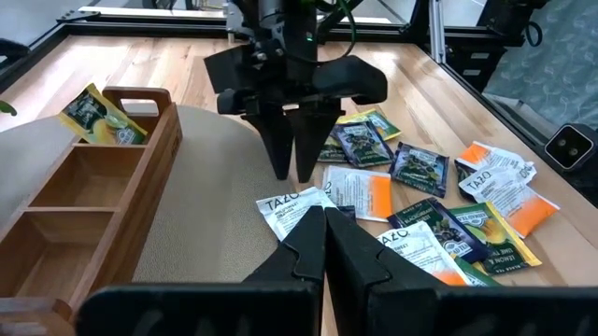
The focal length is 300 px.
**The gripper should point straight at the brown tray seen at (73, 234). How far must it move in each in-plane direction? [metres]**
left by 0.189 meters / down by 0.071 meters

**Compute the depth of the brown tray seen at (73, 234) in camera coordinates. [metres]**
0.234 meters

